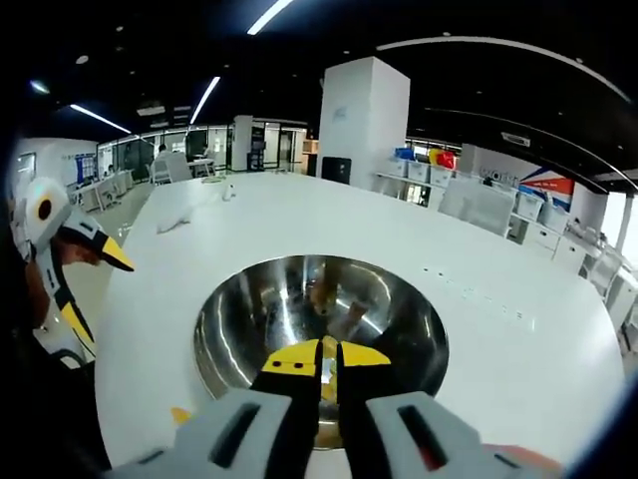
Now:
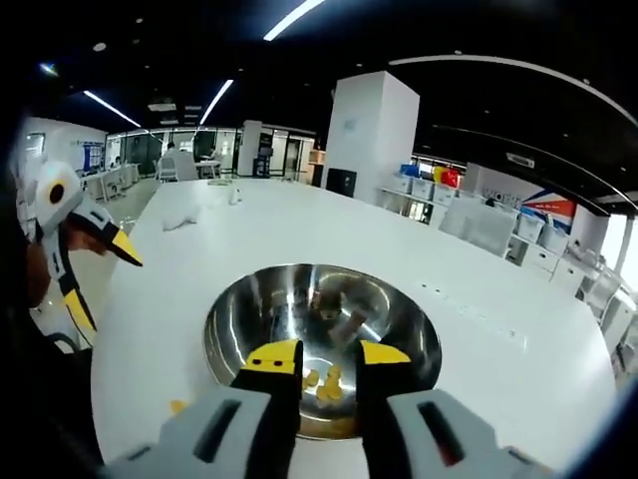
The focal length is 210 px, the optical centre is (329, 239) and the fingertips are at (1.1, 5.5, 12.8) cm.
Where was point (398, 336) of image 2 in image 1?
[400, 329]
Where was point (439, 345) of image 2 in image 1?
[445, 337]
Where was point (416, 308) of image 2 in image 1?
[420, 297]
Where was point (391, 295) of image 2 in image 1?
[391, 284]
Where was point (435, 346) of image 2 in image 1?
[442, 337]
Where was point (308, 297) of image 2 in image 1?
[302, 291]
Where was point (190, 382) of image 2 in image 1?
[189, 385]
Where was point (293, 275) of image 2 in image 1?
[285, 268]
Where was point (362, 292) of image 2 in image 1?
[359, 282]
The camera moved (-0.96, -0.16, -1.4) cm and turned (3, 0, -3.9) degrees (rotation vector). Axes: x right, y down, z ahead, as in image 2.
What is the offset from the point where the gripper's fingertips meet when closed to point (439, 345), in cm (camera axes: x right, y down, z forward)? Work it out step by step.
Same point in image 1: (445, 337)
Lens distortion: too large to triangulate
Depth ~ 14.6 cm
Right of the camera ~ 9.5 cm
Down from the camera ~ 9.1 cm
From the fingertips = (right, down, depth) - fingertips = (9.5, 9.1, 14.6) - (1.1, 5.5, 12.8) = (8.4, 3.6, 1.8) cm
If I closed now, would that point be between the fingertips? no
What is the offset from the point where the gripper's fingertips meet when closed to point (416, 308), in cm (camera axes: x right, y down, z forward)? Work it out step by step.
Same point in image 1: (420, 297)
Lens distortion: small
Corrected for the turn = (420, 297) rotated by (-3, 0, 3.9) degrees = (417, 315)
Shift in y = 315 - 308 = 7 px, too small to triangulate
Depth ~ 19.5 cm
Right of the camera ~ 9.0 cm
Down from the camera ~ 7.1 cm
From the fingertips = (right, down, depth) - fingertips = (9.0, 7.1, 19.5) - (1.1, 5.5, 12.8) = (7.9, 1.6, 6.7) cm
If I closed now, would that point be between the fingertips? no
